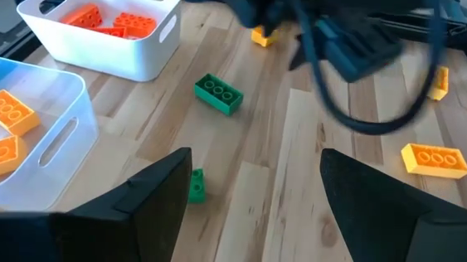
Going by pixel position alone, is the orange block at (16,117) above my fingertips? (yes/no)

yes

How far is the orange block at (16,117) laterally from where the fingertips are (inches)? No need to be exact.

left by 11 inches

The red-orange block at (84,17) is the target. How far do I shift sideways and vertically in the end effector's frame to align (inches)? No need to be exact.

left by 10 inches and up by 2 inches

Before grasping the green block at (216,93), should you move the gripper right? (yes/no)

no

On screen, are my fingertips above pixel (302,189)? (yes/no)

yes

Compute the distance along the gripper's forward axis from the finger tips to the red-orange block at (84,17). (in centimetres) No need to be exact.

approx. 36 centimetres

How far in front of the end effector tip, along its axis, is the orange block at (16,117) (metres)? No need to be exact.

approx. 0.21 metres

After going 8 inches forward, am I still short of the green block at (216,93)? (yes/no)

yes

